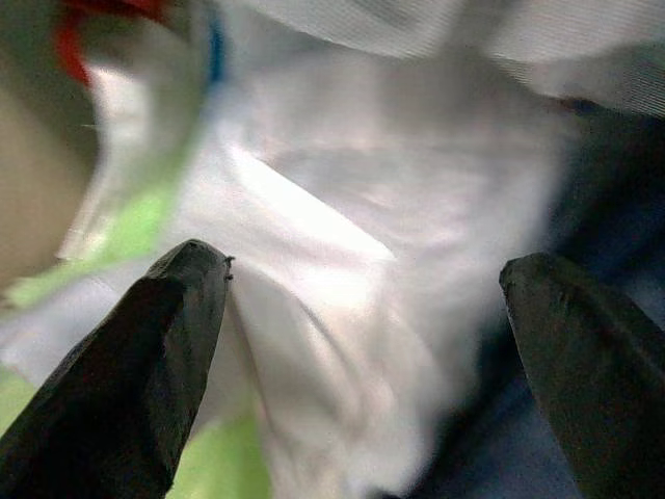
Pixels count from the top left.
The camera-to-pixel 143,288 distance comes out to 7.2 cm.
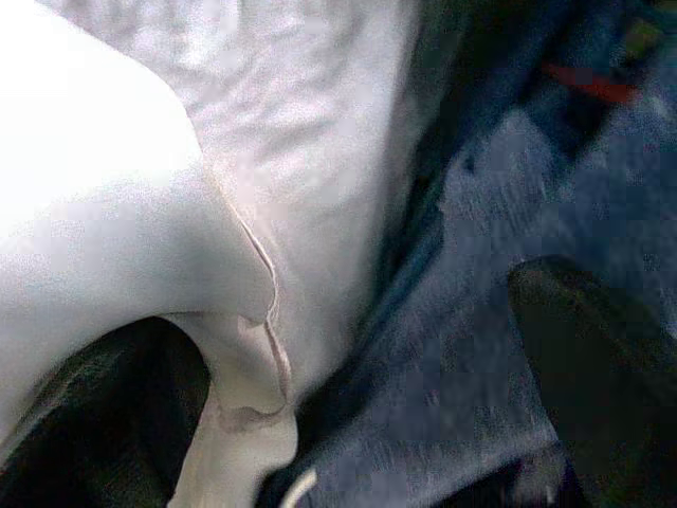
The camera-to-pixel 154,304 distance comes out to 7.2 cm.
